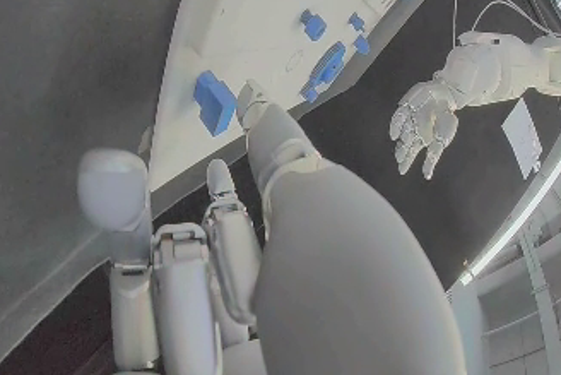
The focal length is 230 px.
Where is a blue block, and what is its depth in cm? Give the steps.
Position in the image: (218, 101)
Edge pixels: (200, 111), (229, 90)
Apparent size = sqrt((229 - 200)^2 + (111 - 90)^2) = 36 px
Physical size ≈ 1.9 cm
Distance from the camera = focal length * physical size / apparent size = 230 * 1.9 / 36 = 12.1 cm
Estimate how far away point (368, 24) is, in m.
0.31
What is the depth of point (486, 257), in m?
1.94
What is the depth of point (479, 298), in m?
2.05
